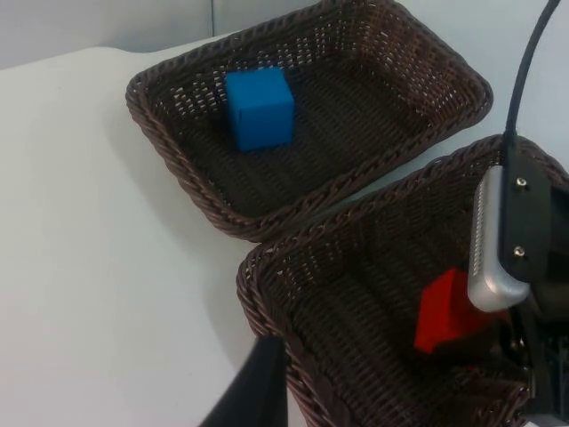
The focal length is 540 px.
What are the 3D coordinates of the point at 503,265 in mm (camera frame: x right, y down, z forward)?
(101, 20, 259)

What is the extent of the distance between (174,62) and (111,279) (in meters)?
0.194

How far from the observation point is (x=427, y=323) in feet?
1.292

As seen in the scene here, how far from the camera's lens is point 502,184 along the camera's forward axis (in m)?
0.287

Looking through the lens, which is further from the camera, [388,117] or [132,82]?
[388,117]

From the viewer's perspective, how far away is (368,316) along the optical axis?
1.420 ft

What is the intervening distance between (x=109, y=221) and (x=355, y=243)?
21.2cm

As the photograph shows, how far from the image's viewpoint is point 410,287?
1.477 feet

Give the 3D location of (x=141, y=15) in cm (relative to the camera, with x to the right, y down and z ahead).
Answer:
(-15.4, -21.8, 57.8)

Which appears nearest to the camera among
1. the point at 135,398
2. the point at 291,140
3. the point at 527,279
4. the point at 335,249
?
the point at 527,279

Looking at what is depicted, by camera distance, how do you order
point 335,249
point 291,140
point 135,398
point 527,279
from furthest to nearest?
point 291,140
point 335,249
point 135,398
point 527,279

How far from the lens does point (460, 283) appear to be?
386mm

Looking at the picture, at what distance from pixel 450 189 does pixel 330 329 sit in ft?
0.529

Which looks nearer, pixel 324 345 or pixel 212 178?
pixel 324 345

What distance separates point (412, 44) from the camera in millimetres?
541

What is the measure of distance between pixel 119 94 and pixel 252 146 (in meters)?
0.158

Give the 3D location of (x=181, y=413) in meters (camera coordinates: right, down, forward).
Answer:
(-0.077, 0.137, 0.395)

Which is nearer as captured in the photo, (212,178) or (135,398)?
(135,398)

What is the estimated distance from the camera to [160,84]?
47.4 cm

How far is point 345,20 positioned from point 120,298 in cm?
35.1

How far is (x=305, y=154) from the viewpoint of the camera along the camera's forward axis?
0.508 metres

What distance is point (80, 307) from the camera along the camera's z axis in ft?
1.411

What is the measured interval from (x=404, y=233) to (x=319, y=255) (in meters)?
0.085
